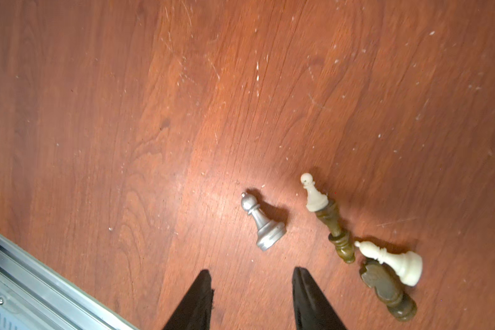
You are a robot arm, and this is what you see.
Quick one: lateral offset from the jaws to the white pawn near [317, 203]?
Answer:
4.0 centimetres to the right
Estimate how much forward motion is left before the fingertips draw even with the white pawn near [317, 203].
Answer:
approximately 5.5 centimetres
